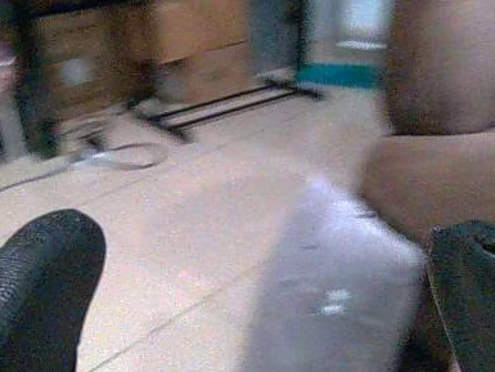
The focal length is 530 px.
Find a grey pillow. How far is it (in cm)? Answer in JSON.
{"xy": [343, 277], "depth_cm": 58.0}
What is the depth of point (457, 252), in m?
0.092
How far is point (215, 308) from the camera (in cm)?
104.3
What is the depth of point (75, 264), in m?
0.083
